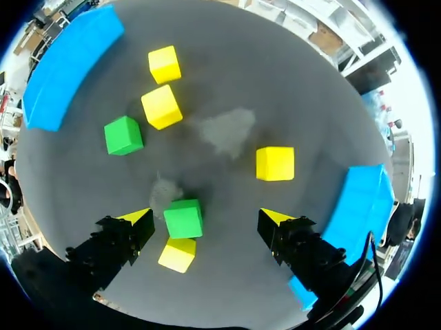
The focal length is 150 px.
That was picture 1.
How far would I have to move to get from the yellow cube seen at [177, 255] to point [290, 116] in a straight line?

~19.1 centimeters

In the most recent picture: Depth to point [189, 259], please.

~11.5 centimeters

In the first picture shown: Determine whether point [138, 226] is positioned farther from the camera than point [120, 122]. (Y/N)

N

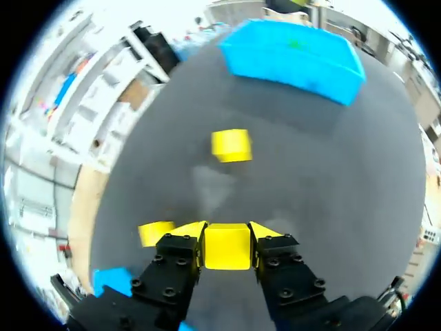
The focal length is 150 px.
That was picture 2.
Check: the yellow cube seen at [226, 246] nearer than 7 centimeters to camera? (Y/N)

N

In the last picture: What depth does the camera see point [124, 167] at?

~24.9 centimeters

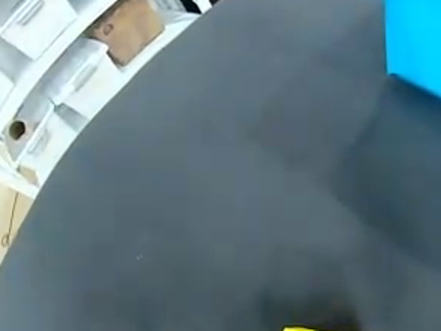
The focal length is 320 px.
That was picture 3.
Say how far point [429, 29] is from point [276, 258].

~13.2 centimeters

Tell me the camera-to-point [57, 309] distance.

~19.0 centimeters

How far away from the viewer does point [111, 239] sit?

~19.2 centimeters

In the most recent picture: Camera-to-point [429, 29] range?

~11.4 centimeters

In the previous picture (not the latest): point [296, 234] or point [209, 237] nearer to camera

point [209, 237]

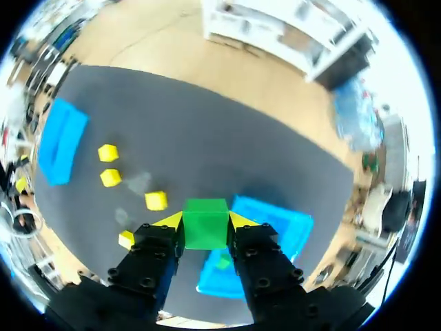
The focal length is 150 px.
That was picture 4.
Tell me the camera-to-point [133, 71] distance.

~30.1 centimeters

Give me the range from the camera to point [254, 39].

~90.9 centimeters

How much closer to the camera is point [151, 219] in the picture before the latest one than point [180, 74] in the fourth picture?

88.0 centimeters

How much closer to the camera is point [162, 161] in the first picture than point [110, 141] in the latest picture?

14.9 centimeters

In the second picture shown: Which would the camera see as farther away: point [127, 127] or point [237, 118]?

point [127, 127]

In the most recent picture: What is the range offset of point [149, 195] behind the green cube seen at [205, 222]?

~15.8 centimeters

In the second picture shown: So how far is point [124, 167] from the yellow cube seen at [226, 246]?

~27.2 centimeters

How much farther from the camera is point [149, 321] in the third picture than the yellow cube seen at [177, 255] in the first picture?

4.0 centimeters

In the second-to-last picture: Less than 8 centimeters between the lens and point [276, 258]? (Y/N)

N

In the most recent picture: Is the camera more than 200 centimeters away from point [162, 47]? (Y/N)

N

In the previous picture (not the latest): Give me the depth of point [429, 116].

~14.5 centimeters

